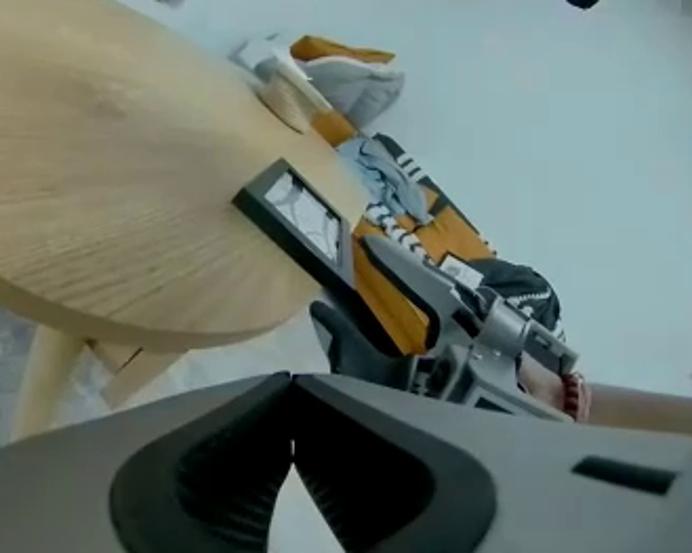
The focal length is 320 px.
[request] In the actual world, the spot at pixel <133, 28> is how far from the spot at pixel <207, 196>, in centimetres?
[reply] About 31.8 centimetres.
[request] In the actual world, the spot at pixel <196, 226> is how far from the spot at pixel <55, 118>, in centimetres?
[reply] About 9.8 centimetres.
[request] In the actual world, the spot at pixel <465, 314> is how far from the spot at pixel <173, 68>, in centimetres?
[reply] About 39.8 centimetres.
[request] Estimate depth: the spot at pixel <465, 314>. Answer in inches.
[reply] About 9.6 inches.
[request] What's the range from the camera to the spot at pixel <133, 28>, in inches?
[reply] About 10.5 inches.
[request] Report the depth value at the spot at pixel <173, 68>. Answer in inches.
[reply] About 11.2 inches.
